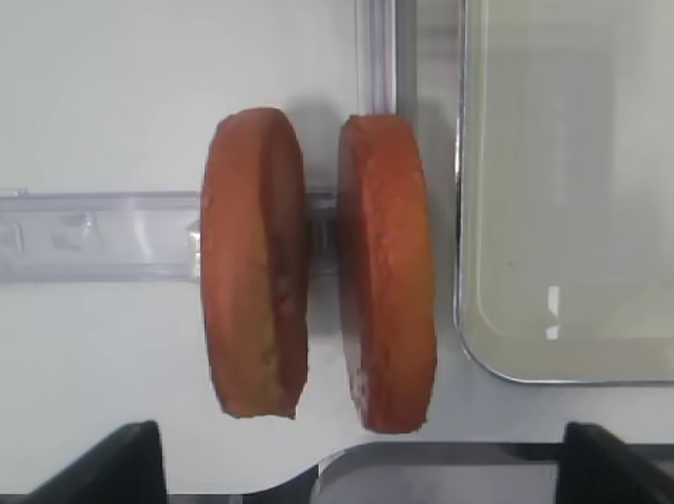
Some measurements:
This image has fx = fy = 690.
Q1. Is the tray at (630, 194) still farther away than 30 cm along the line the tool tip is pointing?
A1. no

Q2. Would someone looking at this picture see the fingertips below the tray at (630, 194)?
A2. yes

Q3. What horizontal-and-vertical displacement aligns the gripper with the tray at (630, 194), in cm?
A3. right by 10.3 cm and up by 0.9 cm

